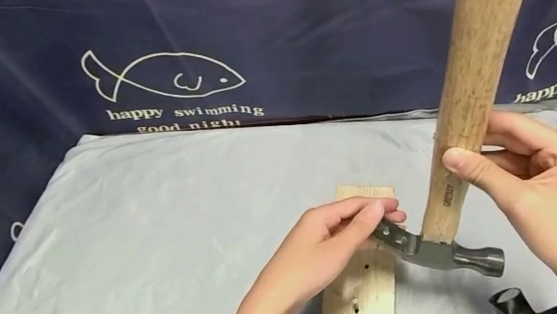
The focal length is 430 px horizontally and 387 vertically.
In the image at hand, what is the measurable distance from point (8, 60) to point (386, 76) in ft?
1.715

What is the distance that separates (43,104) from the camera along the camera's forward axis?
0.713 meters

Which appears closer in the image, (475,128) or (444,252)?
(475,128)

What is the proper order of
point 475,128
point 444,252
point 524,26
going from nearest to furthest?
point 475,128
point 444,252
point 524,26

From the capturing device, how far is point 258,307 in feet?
1.224

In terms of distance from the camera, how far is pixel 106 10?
1.744 feet

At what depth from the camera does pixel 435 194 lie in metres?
0.344

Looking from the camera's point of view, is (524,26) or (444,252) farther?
(524,26)

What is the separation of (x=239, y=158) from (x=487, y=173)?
1.505ft

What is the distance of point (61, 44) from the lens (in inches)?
23.69

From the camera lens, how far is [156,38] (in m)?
0.560

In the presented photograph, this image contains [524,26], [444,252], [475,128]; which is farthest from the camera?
[524,26]

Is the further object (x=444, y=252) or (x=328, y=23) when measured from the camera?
(x=328, y=23)

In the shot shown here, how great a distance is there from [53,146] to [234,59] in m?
0.364

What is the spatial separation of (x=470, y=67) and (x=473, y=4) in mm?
44

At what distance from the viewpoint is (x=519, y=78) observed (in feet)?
1.838

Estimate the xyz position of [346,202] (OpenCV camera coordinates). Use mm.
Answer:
(66, 48, 412)

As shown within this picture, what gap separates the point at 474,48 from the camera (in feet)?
0.743

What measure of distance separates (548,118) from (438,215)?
1.299 feet

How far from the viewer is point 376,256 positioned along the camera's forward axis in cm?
50.5

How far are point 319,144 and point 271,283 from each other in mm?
332

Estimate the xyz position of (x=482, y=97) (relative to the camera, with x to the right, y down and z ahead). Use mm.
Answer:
(128, -40, 253)

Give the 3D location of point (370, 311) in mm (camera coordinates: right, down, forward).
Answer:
(99, 182, 471)
